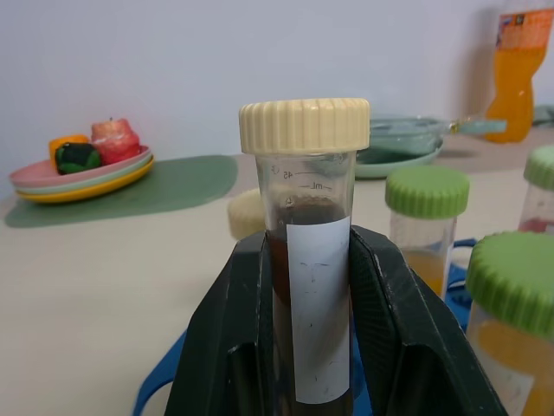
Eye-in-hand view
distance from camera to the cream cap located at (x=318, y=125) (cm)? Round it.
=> 7
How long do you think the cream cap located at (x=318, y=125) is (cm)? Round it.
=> 3
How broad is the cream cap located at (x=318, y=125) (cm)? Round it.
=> 1
